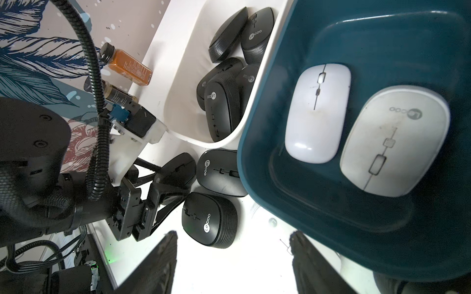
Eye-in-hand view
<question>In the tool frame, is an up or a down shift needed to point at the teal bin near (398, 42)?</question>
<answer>You'd move up.</answer>
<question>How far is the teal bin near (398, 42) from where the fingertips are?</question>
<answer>I'd put it at 246 millimeters.</answer>
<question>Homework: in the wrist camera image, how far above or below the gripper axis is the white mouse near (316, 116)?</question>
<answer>34 millimeters up relative to the gripper axis.</answer>
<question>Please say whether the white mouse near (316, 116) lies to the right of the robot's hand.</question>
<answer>yes</answer>
